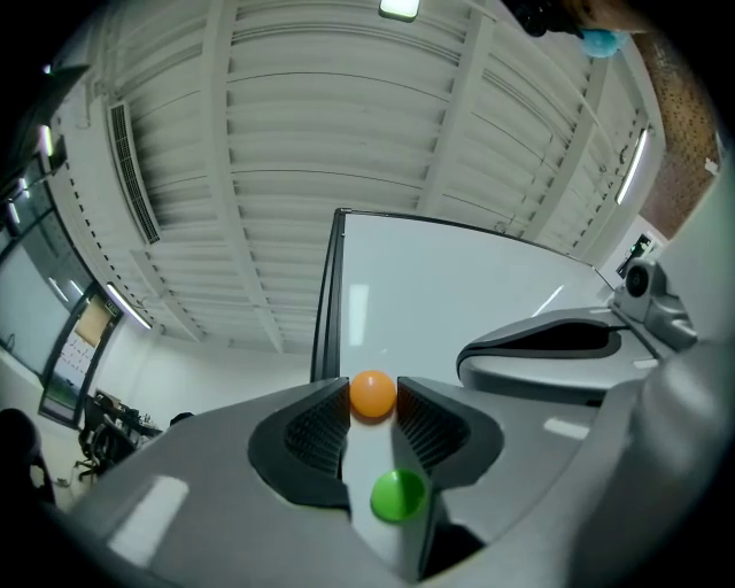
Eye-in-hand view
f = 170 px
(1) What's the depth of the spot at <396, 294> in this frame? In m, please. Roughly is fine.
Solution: 0.17 m
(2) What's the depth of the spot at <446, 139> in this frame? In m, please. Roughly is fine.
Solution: 0.94 m
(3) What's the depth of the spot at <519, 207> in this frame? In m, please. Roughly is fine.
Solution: 1.46 m
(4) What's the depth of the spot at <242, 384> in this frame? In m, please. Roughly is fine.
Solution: 2.29 m
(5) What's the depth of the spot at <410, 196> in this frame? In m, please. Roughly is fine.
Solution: 1.38 m
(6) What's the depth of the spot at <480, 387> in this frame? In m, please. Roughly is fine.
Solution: 0.08 m
